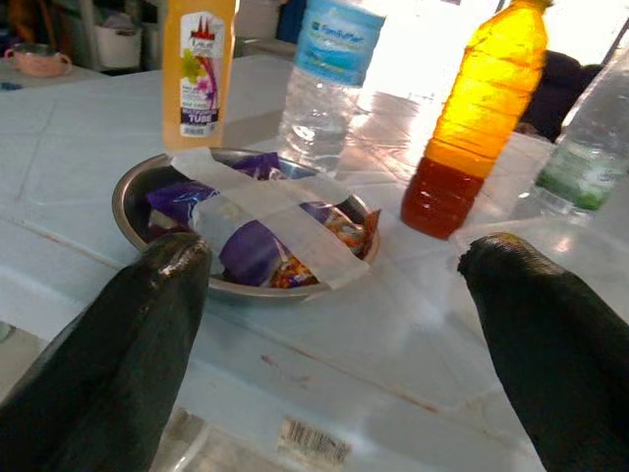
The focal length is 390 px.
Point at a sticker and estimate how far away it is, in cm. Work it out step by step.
Location: (201, 41)
Edge pixels: (181, 74), (221, 74)
Size in the image = 221 - 181 = 40 px
Physical size ~ 2.9 cm
Depth = focal length * physical size / size in the image = 390 * 2.9 / 40 = 28.3 cm
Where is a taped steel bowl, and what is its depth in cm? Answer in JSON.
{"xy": [151, 174], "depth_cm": 24.8}
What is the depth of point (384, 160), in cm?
46.5
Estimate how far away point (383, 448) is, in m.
0.160
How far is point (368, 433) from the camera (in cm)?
16.4
